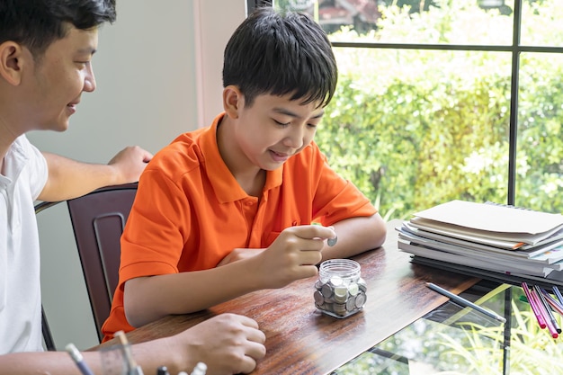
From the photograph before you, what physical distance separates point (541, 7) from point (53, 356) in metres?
1.57

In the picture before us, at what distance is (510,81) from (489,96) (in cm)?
14

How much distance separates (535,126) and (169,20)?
3.85 ft

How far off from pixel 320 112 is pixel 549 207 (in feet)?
3.23

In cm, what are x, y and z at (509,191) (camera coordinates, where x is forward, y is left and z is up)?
(214, -67, -1)

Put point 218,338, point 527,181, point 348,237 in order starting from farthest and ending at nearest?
point 527,181 > point 348,237 > point 218,338

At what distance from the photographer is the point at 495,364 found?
1096 mm

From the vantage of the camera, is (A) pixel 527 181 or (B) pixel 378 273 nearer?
(B) pixel 378 273

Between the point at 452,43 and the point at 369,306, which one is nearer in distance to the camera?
the point at 369,306

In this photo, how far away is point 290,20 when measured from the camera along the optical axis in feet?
5.09

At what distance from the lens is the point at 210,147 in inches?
61.9

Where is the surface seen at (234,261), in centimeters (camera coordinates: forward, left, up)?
(149, 10, -15)

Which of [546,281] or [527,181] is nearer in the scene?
[546,281]

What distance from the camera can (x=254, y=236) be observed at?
1.60 metres

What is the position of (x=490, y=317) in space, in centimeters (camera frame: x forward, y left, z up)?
(127, -36, -23)

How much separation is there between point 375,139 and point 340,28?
40 cm

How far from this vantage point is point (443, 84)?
7.59ft

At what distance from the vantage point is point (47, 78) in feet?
4.18

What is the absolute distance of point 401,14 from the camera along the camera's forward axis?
2221 mm

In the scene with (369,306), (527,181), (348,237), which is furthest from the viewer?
(527,181)

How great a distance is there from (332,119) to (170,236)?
1208 mm

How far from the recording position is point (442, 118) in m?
2.37

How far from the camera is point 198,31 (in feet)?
7.63
